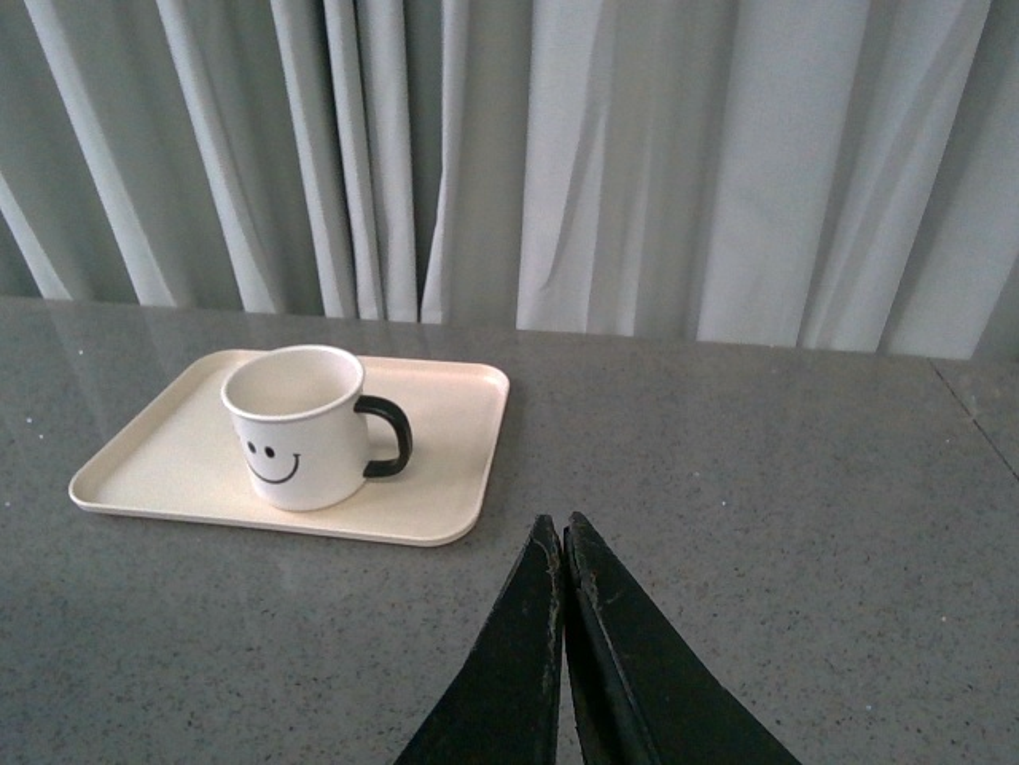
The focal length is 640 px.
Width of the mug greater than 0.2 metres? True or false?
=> False
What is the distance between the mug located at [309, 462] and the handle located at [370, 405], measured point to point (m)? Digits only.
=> 0.055
